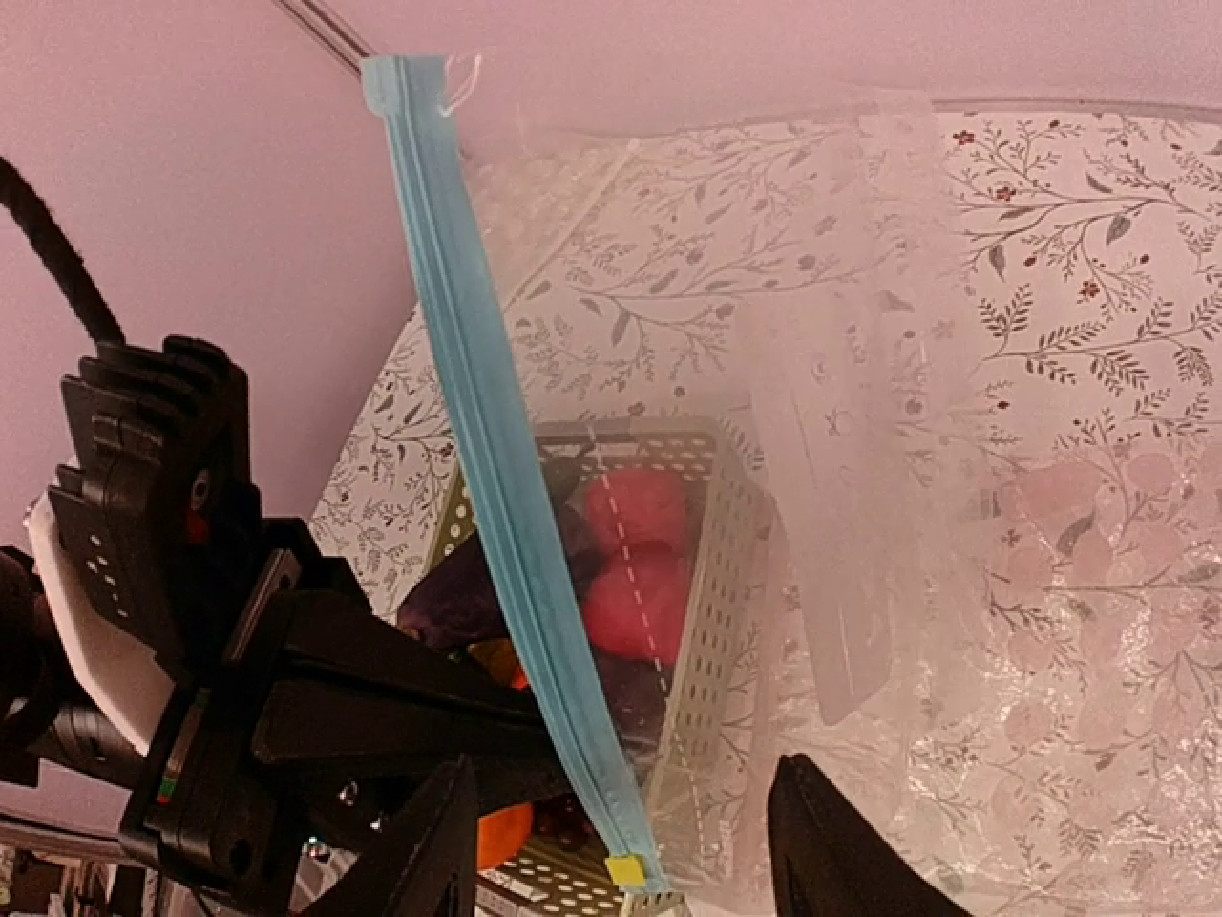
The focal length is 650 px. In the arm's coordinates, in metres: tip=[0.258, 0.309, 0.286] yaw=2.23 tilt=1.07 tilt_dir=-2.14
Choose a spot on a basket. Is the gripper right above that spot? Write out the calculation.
Basket: at (548, 879)
Spot straight below the gripper: (898, 771)
Gap right in the image ≈ -0.197 m
Gap up in the image ≈ -0.052 m
Image right, in the arm's axes = (cos(yaw), sin(yaw)) = (cos(2.23), sin(2.23)) = (-0.612, 0.790)
Image up, in the arm's axes = (-sin(yaw), cos(yaw)) = (-0.790, -0.612)
Move = gap right × image right + gap up × image up = -0.197 × (-0.612, 0.790) + (-0.052) × (-0.790, -0.612) = (0.162, -0.124) m
New position = tip + move = (0.258, 0.309) + (0.162, -0.124) = (0.420, 0.185) m
Length of the move = √(0.162² + (-0.124)²) = 0.204 m
Lined up (within 0.02 m)? 0.204 ≥ 0.02, so no
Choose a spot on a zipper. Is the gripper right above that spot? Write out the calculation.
Zipper: at (587, 726)
Spot straight below the gripper: (898, 771)
Gap right in the image ≈ -0.025 m
Gap up in the image ≈ 0.014 m
Image right, in the arm's axes = (cos(yaw), sin(yaw)) = (cos(2.23), sin(2.23)) = (-0.612, 0.790)
Image up, in the arm's axes = (-sin(yaw), cos(yaw)) = (-0.790, -0.612)
Move = gap right × image right + gap up × image up = -0.025 × (-0.612, 0.790) + 0.014 × (-0.790, -0.612) = (0.004, -0.028) m
New position = tip + move = (0.258, 0.309) + (0.004, -0.028) = (0.262, 0.281) m
Length of the move = √(0.004² + (-0.028)²) = 0.028 m
Lined up (within 0.02 m)? 0.028 ≥ 0.02, so no
